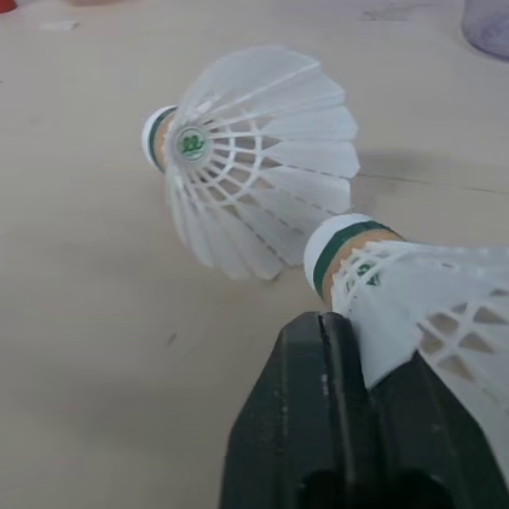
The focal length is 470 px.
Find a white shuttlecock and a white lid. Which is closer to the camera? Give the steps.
White shuttlecock: pixel (254, 154), depth ~ 15.7 cm
White lid: pixel (335, 224), depth ~ 13.0 cm
Depths: 13.0 < 15.7
Closer to the camera: white lid
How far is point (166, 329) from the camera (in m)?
0.141
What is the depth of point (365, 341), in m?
0.078
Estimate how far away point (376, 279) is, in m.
0.099
